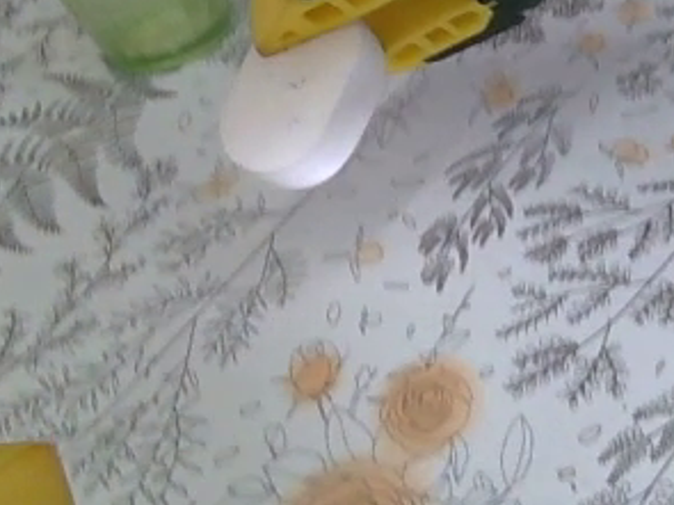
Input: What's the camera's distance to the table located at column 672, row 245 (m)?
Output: 0.277 metres.
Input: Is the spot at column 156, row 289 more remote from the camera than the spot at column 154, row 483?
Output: Yes.
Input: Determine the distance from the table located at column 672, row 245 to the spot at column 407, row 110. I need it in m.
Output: 0.126 metres.
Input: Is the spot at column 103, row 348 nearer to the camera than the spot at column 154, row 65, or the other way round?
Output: The spot at column 103, row 348.
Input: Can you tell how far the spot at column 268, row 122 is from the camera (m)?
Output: 0.284 metres.
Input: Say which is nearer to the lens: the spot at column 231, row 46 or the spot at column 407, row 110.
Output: The spot at column 407, row 110.
